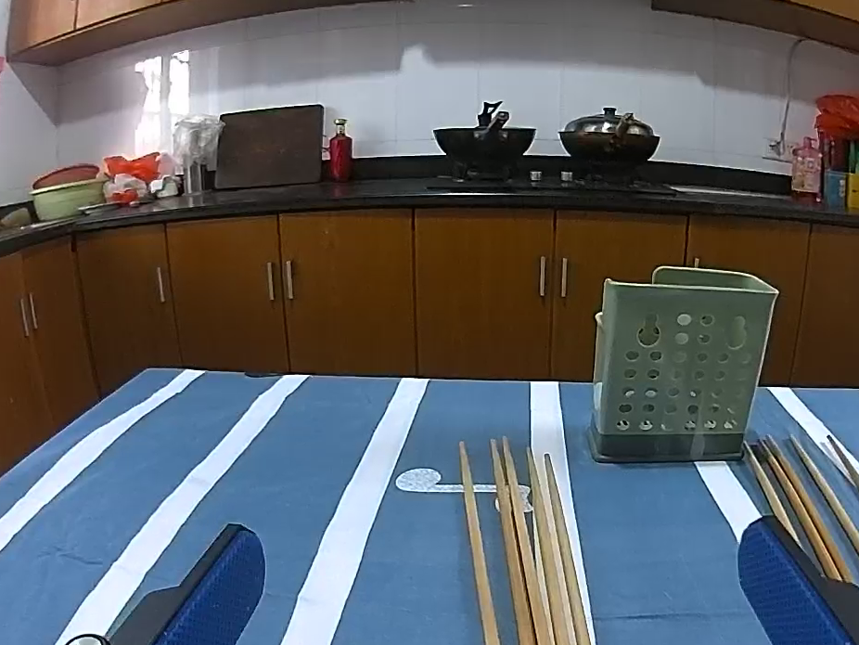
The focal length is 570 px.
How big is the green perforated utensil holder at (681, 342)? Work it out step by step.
True size ≈ 15.5 cm
Edge pixels: (678, 459), (689, 268)
Size in pixels = sqrt((689 - 678)^2 + (459 - 268)^2) = 191 px
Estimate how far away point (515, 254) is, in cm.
153.0
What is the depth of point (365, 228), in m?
1.486
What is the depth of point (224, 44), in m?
1.773
